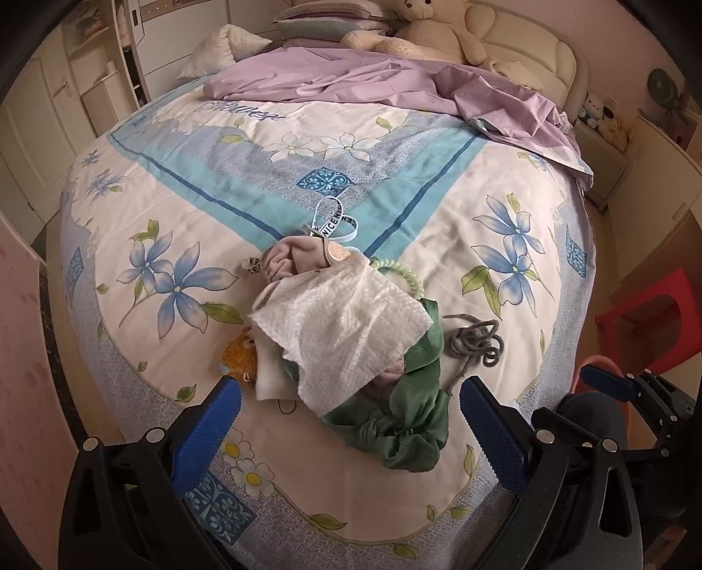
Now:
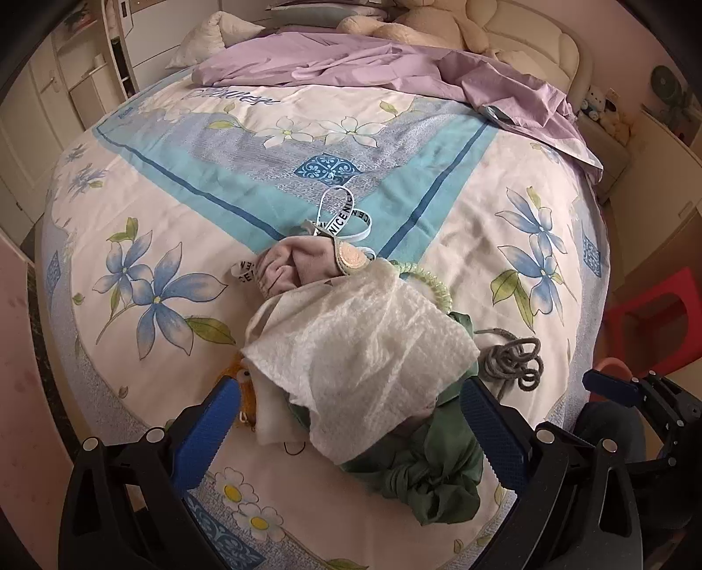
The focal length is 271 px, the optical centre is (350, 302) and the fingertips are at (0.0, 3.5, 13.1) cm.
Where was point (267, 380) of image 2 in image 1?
[267, 338]
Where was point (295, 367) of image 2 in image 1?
[287, 328]
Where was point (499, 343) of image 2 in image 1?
[464, 326]
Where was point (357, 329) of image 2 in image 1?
[335, 302]
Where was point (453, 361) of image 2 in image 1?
[410, 329]
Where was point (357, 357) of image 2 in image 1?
[335, 323]
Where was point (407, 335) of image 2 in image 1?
[373, 307]
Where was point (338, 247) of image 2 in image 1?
[327, 244]
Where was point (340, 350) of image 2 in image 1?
[322, 318]
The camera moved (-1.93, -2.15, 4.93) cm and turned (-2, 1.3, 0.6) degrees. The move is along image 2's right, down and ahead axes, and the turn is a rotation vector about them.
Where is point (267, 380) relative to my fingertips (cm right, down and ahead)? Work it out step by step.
In image 1: (267, 338)
Lens distortion: too large to triangulate
Depth ≈ 15.5 cm
Right of the camera ≈ -5.1 cm
Down from the camera ≈ 4.8 cm
From the fingertips = (right, down, depth) - fingertips = (-5.1, 4.8, 15.5) - (0.0, 3.5, 13.1) = (-5.1, 1.3, 2.4) cm
Between the fingers? no
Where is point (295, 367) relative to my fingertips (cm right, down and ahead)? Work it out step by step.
In image 1: (287, 328)
Lens distortion: small
Corrected for the turn = (287, 328) rotated by (2, -1.3, -0.6) degrees = (281, 319)
Parallax in y = 319 - 367 = -48 px
Pixels from centre = 319 - 302 = 17 px
Depth = (focal length · move down - pixels from centre · move ahead) / parallax = (271 · (-2.15) - 17 · 4.93) / (-48) = (-582.65 - 83.81) / (-48) = -666.46 / (-48) = 13.9 cm
Right of the camera ≈ -3.0 cm
Down from the camera ≈ 3.4 cm
From the fingertips = (right, down, depth) - fingertips = (-3.0, 3.4, 13.9) - (0.0, 3.5, 13.1) = (-3.0, -0.1, 0.8) cm
Between the fingers? maybe
